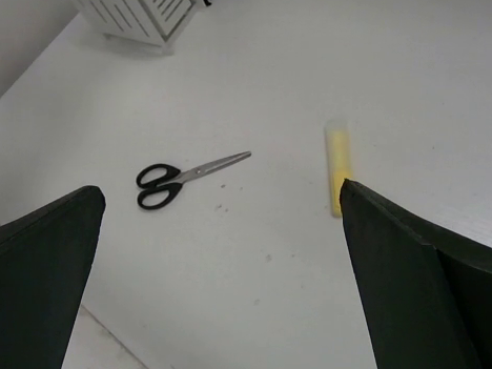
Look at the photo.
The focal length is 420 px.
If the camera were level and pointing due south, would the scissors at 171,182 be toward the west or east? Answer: east
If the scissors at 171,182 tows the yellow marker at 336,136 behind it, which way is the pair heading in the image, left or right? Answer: left
